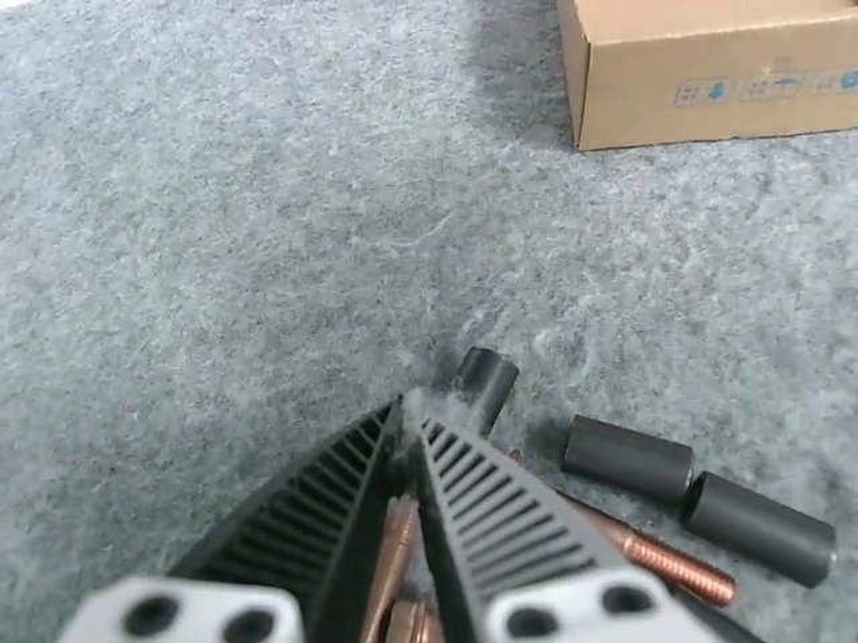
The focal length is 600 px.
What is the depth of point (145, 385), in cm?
21.7
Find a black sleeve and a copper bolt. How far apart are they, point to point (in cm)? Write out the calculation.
Black sleeve: at (481, 383), depth ~ 18.5 cm
Copper bolt: at (394, 537), depth ~ 17.4 cm
Difference in the image plane ~ 5.0 cm
Depth difference = 18.5 - 17.4 = 1.1 cm
Total distance = sqrt(difference in the image plane**2 + depth difference**2) = sqrt(5.0**2 + 1.1**2) = 5.1 cm
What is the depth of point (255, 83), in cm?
28.6
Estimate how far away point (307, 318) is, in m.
0.22
